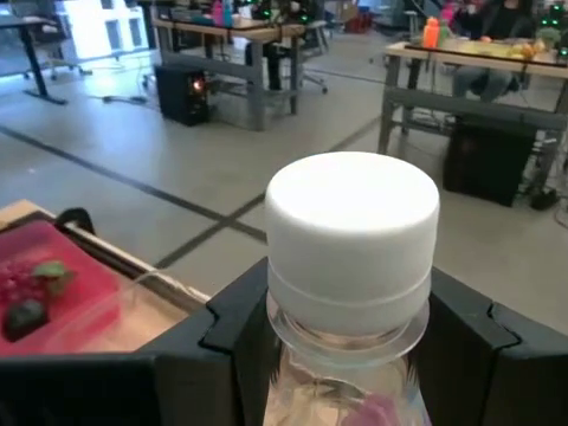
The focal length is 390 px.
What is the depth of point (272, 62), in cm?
362.3
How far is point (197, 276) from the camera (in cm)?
187.8
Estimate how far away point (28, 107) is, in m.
3.954
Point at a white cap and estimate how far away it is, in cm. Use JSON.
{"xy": [350, 200], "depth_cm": 5.7}
